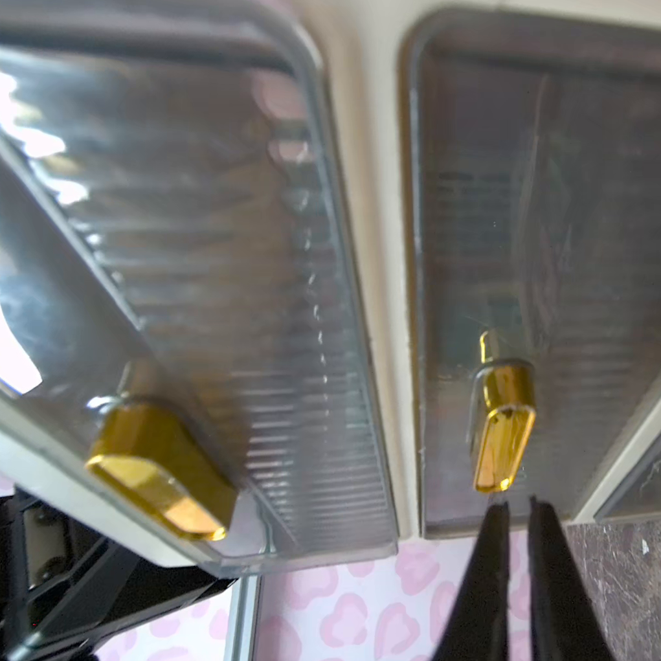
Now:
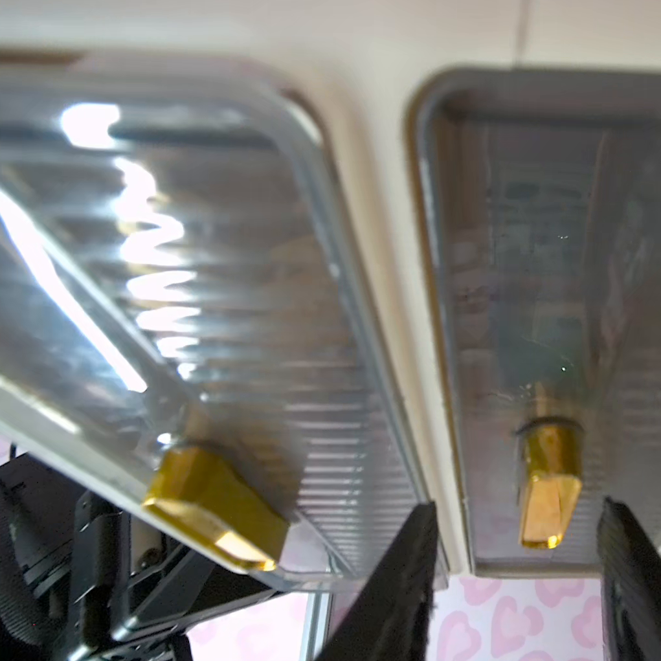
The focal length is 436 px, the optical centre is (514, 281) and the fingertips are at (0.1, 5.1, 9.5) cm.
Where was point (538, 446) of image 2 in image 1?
[495, 386]
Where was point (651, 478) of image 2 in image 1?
[590, 418]
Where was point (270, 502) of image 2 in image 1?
[219, 466]
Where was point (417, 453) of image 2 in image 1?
[379, 400]
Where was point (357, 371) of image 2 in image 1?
[327, 310]
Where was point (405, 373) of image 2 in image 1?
[375, 311]
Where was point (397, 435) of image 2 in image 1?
[361, 380]
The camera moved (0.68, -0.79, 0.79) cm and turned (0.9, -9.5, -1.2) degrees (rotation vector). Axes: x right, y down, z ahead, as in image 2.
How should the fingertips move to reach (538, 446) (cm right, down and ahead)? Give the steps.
Match in image 1: (495, 386)
Lens distortion: small
With the camera's turn undone = (495, 386) rotated by (-0.9, 9.5, 1.2) degrees = (565, 394)
Shift in y = 394 − 446 = -52 px
Pixels from centre = 394 − 281 = 113 px
Depth = (focal length × move down − pixels from centre × move ahead) ÷ shift = (436 × (-0.79) − 113 × 0.79) ÷ (-52) = (-344.44 − 89.27) ÷ (-52) = -433.71 ÷ (-52) = 8.3 cm
Right of the camera ≈ 0.5 cm
Down from the camera ≈ 2.9 cm
Offset = (right, down, depth) − fingertips = (0.5, 2.9, 8.3) − (0.1, 5.1, 9.5) = (0.4, -2.2, -1.2) cm
Between the fingers? no
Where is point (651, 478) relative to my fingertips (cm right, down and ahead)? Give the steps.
Match in image 1: (590, 418)
Lens distortion: small
With the camera's turn undone = (590, 418) rotated by (-0.9, 9.5, 1.2) degrees = (665, 434)
Shift in y = 434 − 478 = -44 px
Pixels from centre = 434 − 281 = 153 px
Depth = (focal length × move down − pixels from centre × move ahead) ÷ shift = (436 × (-0.79) − 153 × 0.79) ÷ (-44) = (-344.44 − 120.87) ÷ (-44) = -465.31 ÷ (-44) = 10.6 cm
Right of the camera ≈ 3.3 cm
Down from the camera ≈ 4.5 cm
Offset = (right, down, depth) − fingertips = (3.3, 4.5, 10.6) − (0.1, 5.1, 9.5) = (3.2, -0.6, 1.1) cm
Between the fingers? maybe
